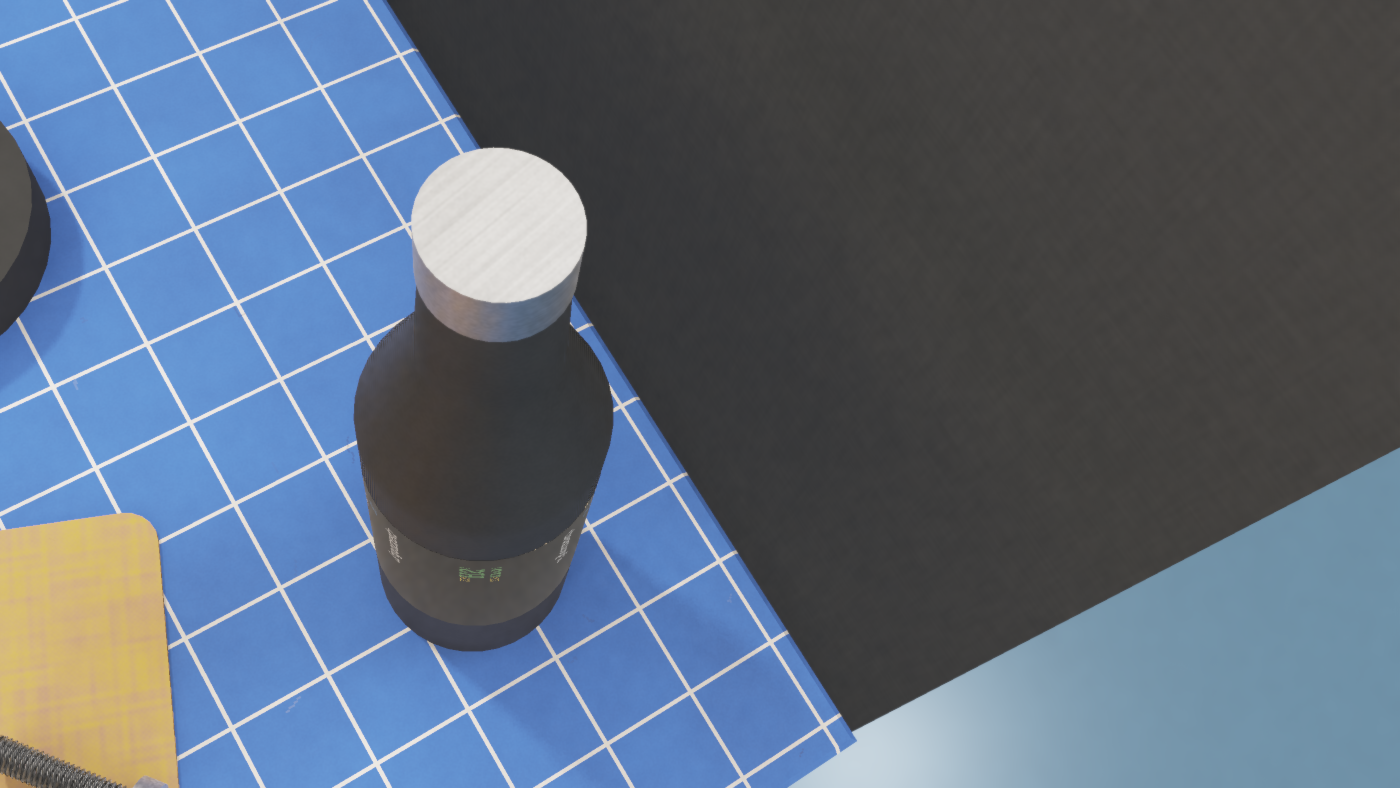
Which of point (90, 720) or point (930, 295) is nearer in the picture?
point (90, 720)

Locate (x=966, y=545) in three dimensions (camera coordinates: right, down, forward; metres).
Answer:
(0.120, 0.068, 0.633)

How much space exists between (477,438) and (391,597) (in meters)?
0.155

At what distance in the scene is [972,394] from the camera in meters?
0.566

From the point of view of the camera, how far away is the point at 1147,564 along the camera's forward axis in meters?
0.514

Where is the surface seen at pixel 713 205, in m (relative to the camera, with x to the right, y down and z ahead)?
(0.007, -0.093, 0.698)

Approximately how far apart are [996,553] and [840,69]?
0.722 ft

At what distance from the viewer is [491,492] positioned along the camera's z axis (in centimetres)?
30.6

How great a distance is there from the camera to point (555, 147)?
33.92 inches

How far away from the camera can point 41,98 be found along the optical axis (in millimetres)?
488

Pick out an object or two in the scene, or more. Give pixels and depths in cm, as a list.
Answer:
- bottle [484, 406]: 28.1 cm

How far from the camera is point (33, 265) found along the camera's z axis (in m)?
0.455

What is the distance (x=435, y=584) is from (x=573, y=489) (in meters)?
0.068

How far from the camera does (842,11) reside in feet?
1.696

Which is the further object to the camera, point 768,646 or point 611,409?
point 768,646

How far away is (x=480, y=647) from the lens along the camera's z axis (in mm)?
439

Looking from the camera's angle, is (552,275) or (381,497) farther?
(381,497)

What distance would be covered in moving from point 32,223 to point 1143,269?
0.351 metres
